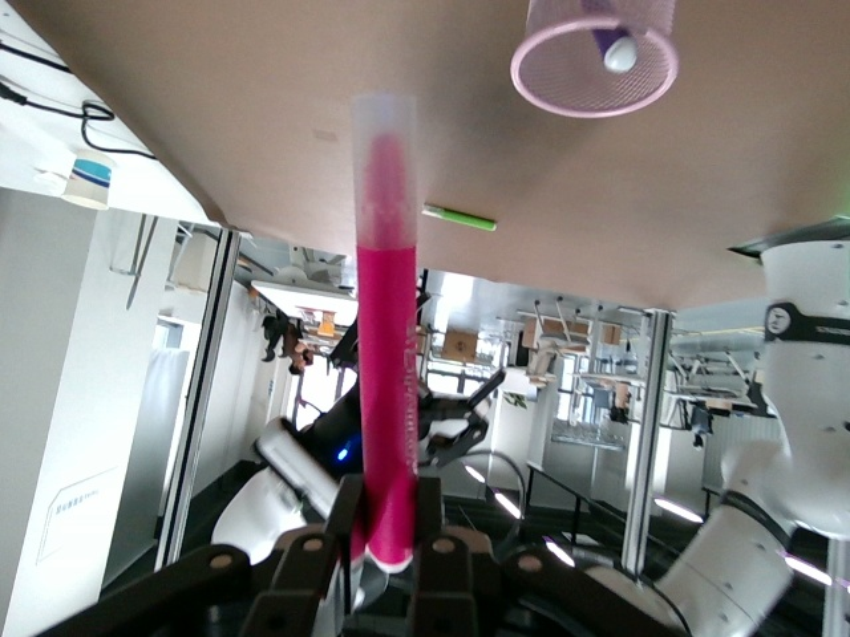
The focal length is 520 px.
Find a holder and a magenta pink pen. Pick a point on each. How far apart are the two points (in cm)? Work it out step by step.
Holder: pixel (558, 82), depth ≈ 31.3 cm
Magenta pink pen: pixel (385, 332), depth ≈ 12.7 cm
Offset in the image plane ≈ 17.4 cm
Depth offset = 31.3 - 12.7 = 18.6 cm
Distance = √(offset in the image plane² + depth offset²) = √(17.4² + 18.6²) = 25.5 cm
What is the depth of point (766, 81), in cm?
40.9
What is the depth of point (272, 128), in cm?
64.3
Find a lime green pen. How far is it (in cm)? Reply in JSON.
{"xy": [458, 216], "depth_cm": 85.8}
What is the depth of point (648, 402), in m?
1.473
